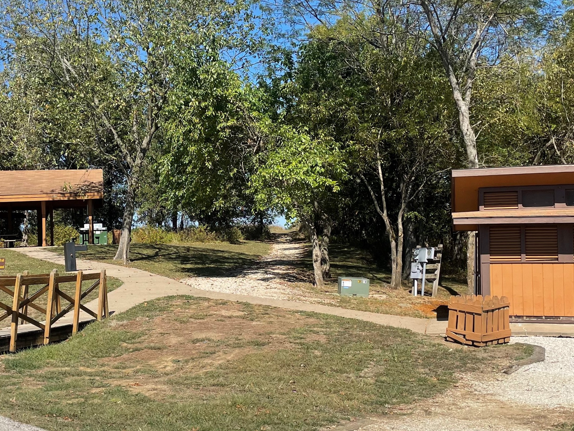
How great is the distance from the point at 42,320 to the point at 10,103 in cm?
2172

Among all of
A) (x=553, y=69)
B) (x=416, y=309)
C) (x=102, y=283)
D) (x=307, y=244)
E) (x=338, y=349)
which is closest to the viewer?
(x=338, y=349)

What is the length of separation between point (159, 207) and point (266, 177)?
945 inches

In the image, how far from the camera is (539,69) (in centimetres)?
2903

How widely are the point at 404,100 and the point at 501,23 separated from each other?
423 cm

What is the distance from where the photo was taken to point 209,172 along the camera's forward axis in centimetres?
2334

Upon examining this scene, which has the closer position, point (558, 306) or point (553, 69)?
point (558, 306)

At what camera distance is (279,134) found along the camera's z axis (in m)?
22.3

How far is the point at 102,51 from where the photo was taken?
27.2 meters

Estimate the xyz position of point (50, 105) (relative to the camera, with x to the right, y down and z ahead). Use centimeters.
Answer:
(-1046, -485, 2897)

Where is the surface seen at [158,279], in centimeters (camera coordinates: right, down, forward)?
(-431, 214, 2236)

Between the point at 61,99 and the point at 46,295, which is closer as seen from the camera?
the point at 46,295

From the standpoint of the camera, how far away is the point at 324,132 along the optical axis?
23.9 m

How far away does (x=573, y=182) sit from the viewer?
15.1 m

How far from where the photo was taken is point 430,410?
8190 millimetres

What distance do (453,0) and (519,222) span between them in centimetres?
1066

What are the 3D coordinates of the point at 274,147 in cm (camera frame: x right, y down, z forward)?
(-45, -228, 2270)

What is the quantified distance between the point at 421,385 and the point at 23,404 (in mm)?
5322

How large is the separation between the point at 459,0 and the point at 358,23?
407 centimetres

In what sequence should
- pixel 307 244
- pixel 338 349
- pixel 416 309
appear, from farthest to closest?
pixel 307 244 > pixel 416 309 > pixel 338 349

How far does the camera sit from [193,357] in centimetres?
1156

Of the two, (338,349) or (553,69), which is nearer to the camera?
(338,349)

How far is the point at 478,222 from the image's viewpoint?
14925mm
